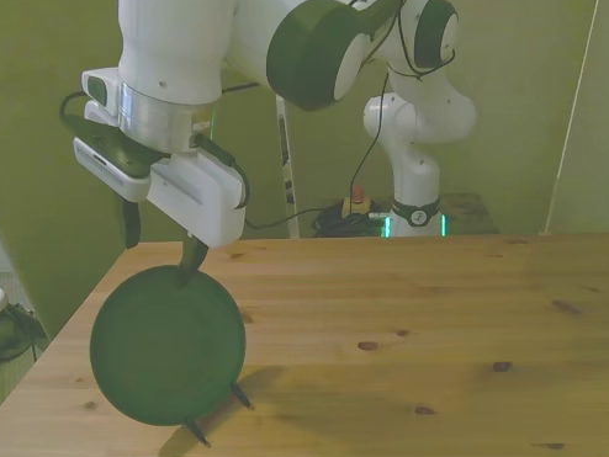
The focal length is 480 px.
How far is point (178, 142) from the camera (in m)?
0.43
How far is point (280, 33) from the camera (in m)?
0.41
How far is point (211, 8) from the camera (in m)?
0.37
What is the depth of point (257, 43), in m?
0.42
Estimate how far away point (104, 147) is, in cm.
50.0
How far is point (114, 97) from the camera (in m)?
0.42
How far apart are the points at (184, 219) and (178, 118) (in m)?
0.10
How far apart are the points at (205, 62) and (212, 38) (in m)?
0.02
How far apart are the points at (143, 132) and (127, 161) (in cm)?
8.3
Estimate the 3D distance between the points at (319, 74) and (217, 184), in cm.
13.1
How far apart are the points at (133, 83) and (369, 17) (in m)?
0.23
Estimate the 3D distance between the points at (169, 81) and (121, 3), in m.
0.06
